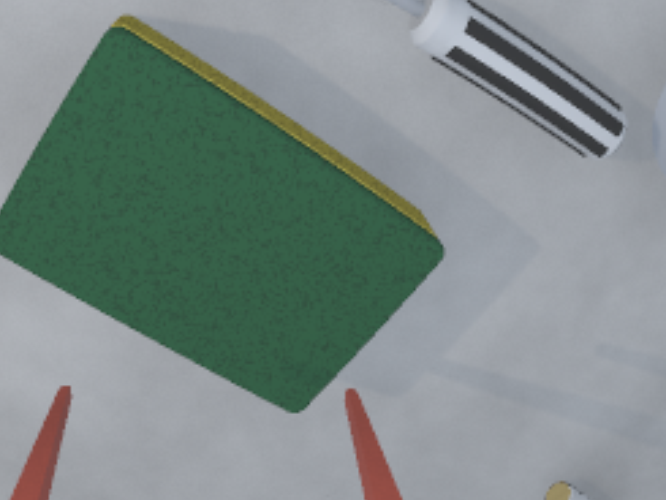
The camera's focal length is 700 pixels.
The 3D distance between the sponge at pixel (210, 221) and the screwdriver at pixel (463, 42) comes to 8.2 centimetres.
Judging by eye, the surface at (634, 180) is 22.7 centimetres from the camera.
The surface at (634, 180) and the surface at (55, 232) are 18.6 centimetres apart.
